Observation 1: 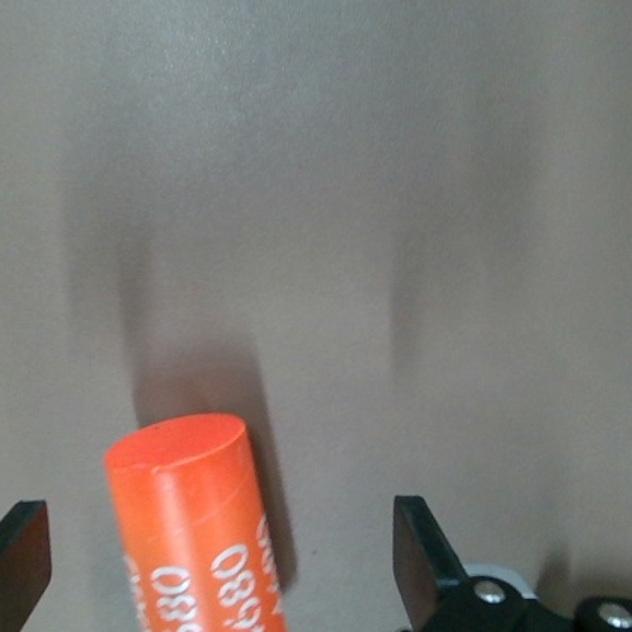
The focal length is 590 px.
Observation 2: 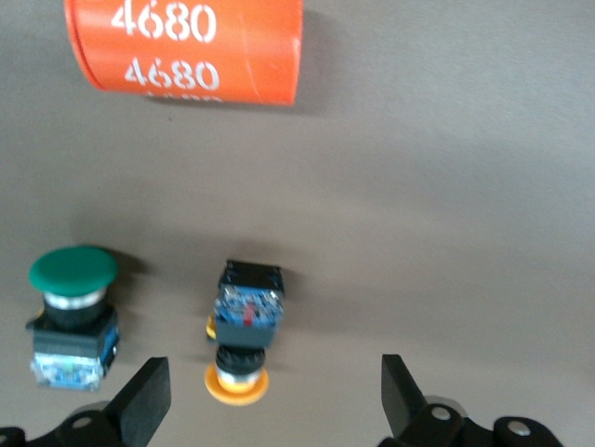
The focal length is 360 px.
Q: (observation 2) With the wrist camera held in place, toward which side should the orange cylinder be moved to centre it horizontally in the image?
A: right
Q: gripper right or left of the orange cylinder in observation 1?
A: right
